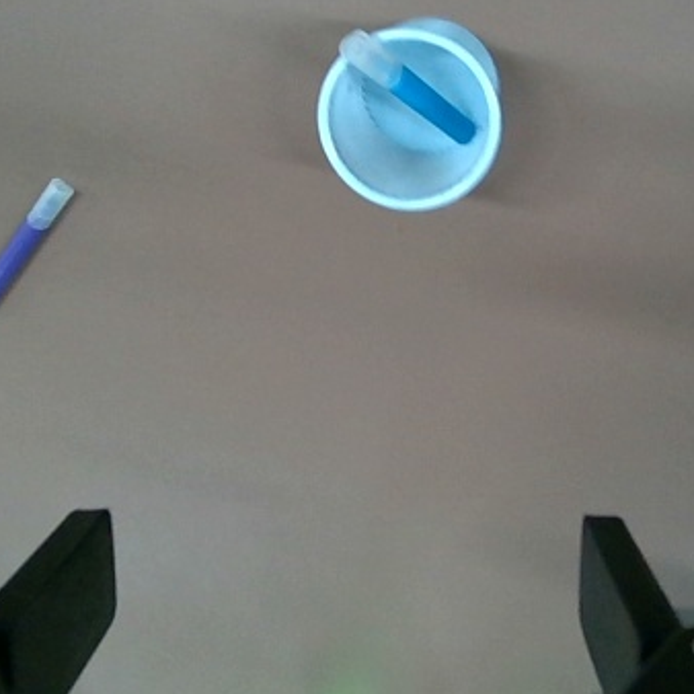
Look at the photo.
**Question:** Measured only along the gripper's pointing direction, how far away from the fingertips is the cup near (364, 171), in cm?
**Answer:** 26.7 centimetres

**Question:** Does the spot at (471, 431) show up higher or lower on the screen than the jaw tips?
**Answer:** higher

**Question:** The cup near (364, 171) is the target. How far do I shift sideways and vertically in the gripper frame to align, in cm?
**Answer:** left by 0.9 centimetres, then up by 6.8 centimetres

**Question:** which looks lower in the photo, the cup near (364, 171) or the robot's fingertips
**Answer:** the robot's fingertips

